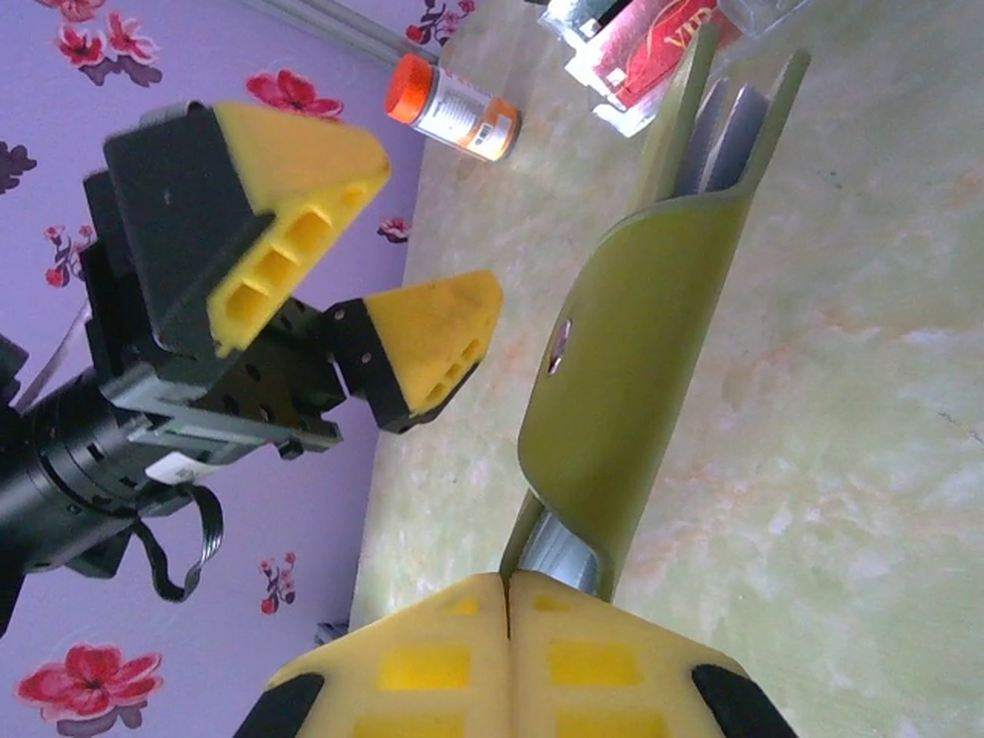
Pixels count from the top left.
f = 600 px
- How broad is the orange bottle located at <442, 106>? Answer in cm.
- About 5.1 centimeters.
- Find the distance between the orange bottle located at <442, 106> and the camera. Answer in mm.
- About 489 millimeters.
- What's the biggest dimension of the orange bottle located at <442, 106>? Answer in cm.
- About 11.3 centimeters.
